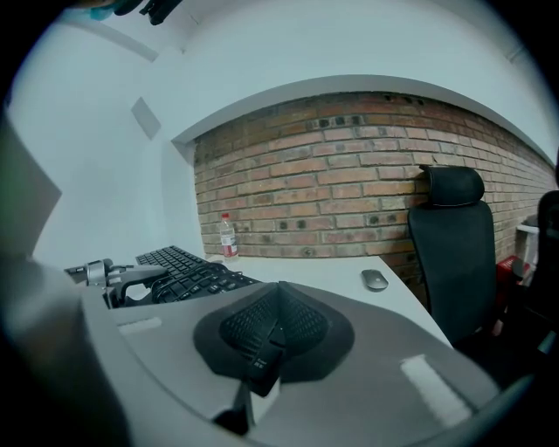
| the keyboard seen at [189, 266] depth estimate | 237 millimetres. |
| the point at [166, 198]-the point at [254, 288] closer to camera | The point at [254, 288]. |
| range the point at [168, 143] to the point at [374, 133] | 1021 millimetres. |
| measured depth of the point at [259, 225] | 611 millimetres. |
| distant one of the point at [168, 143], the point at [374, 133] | The point at [168, 143]. |
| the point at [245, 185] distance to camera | 610 millimetres. |
